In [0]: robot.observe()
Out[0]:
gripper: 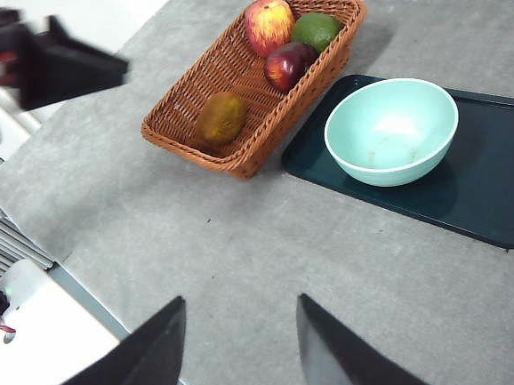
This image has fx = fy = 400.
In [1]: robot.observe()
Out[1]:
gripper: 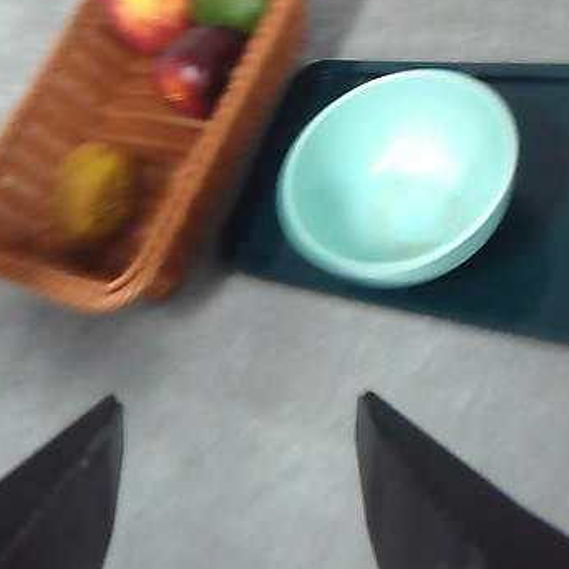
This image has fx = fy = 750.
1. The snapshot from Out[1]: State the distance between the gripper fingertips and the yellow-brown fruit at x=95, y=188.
about 14.7 inches
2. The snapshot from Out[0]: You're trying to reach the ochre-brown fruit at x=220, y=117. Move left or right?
left
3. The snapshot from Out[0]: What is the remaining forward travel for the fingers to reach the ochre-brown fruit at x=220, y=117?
about 15.7 inches
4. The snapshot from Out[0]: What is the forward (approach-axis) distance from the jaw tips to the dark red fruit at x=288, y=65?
about 16.3 inches
